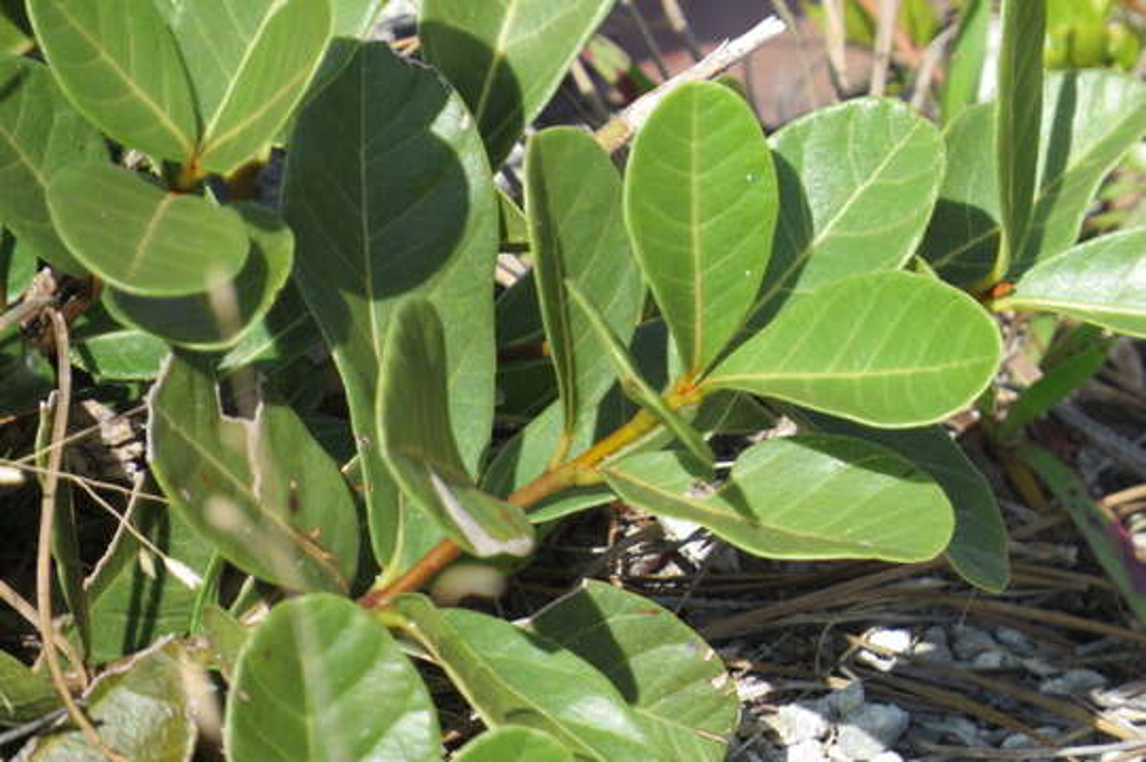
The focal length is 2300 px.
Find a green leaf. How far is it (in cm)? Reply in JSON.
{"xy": [395, 246], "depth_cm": 36.4}
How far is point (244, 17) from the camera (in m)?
0.362
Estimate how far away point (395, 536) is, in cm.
36.2
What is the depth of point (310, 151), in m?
0.359
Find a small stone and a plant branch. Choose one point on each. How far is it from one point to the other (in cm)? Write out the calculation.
Small stone: pixel (1072, 682), depth ≈ 47.1 cm
Plant branch: pixel (689, 75), depth ≈ 40.9 cm
Offset in the image plane ≈ 14.2 cm
Depth offset = 47.1 − 40.9 = 6.2 cm
Total distance = √(offset in the image plane² + depth offset²) = √(14.2² + 6.2²) = 15.5 cm
